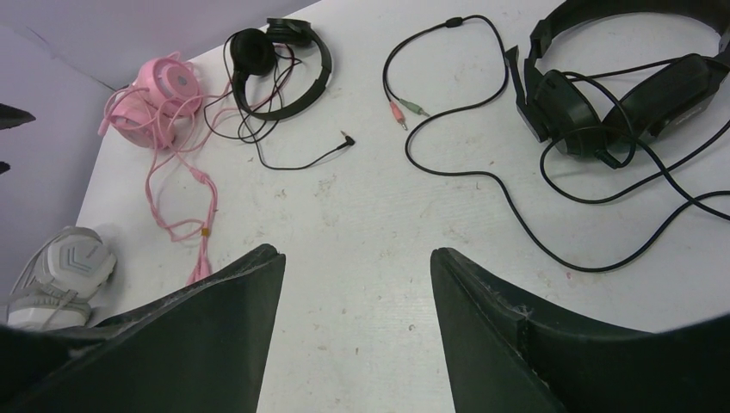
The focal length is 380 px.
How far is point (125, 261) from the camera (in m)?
0.616
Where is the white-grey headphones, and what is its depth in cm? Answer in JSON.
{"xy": [67, 270], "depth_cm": 53.6}
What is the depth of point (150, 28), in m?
0.705
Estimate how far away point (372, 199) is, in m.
0.436
